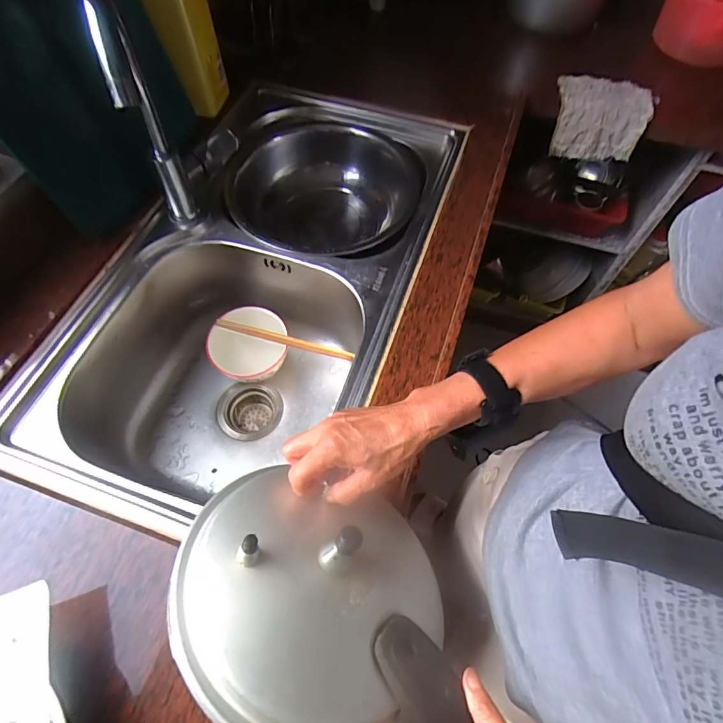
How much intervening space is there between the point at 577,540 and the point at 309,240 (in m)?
0.68

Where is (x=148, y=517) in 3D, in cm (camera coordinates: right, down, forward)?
(-22.3, 16.4, 45.8)

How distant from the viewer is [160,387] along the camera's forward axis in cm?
74.4

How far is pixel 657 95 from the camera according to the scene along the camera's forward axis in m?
0.82

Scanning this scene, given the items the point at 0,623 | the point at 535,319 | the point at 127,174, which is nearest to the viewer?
the point at 0,623

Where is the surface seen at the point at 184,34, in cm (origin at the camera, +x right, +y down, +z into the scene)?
(-26.5, -49.0, 65.4)

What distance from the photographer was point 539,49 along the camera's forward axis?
1015 mm

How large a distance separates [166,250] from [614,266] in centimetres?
111.9

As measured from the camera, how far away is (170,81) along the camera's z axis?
669 mm

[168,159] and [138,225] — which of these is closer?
[168,159]

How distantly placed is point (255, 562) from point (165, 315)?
1.753 feet

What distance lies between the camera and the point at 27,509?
1.482 feet

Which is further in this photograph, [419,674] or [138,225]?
[138,225]

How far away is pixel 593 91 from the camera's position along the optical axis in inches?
32.61

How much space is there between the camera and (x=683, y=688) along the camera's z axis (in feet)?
0.69

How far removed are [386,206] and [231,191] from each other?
10.83 inches

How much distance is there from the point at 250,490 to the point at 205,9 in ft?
2.37

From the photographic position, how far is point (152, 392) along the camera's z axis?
73.5 cm

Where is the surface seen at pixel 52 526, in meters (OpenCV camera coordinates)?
(-0.315, 0.168, 0.444)

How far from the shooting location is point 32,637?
359 mm

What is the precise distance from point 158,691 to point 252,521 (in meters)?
0.20

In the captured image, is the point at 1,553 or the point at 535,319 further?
the point at 535,319

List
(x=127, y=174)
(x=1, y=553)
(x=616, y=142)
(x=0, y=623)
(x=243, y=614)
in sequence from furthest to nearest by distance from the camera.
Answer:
(x=616, y=142)
(x=127, y=174)
(x=1, y=553)
(x=0, y=623)
(x=243, y=614)
